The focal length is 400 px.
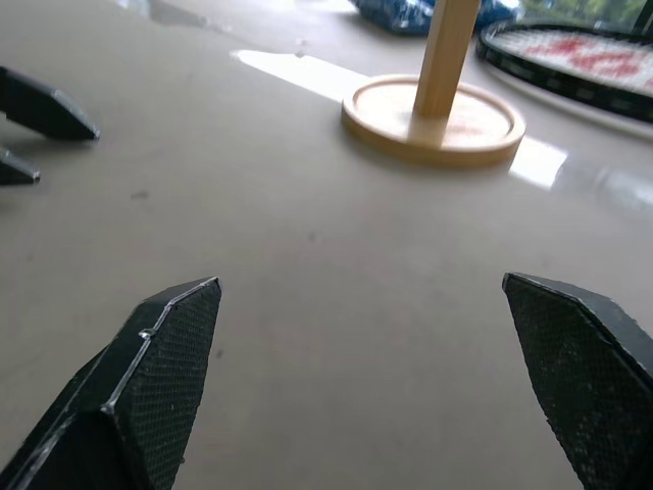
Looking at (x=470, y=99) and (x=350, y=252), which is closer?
(x=350, y=252)

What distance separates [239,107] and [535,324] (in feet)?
0.790

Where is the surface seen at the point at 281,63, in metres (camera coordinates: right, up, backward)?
(-0.034, 0.157, -0.347)

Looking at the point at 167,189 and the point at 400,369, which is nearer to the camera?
the point at 400,369

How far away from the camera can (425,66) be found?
0.810 ft

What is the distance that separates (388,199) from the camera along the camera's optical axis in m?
0.205

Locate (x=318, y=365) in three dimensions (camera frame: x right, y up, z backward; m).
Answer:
(-0.001, -0.038, -0.126)

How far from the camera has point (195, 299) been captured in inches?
3.40

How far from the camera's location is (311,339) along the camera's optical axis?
13.4 centimetres

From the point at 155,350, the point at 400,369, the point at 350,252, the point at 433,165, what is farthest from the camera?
the point at 433,165

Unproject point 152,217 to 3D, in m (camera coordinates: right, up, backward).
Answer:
(-0.076, 0.012, -0.180)

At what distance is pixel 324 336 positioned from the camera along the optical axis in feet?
0.445

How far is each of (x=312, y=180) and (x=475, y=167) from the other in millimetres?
101

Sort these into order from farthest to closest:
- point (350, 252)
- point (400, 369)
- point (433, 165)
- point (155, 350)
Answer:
point (433, 165)
point (350, 252)
point (400, 369)
point (155, 350)

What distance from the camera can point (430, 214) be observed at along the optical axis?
197 millimetres

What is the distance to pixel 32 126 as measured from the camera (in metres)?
0.220

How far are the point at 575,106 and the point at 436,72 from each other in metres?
0.164

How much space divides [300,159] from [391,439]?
16.1 centimetres

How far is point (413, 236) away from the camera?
0.599 ft

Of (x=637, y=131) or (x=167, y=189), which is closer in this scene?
(x=167, y=189)

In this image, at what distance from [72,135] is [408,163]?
0.193 metres

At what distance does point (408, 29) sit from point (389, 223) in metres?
0.351

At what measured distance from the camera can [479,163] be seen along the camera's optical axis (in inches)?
9.42
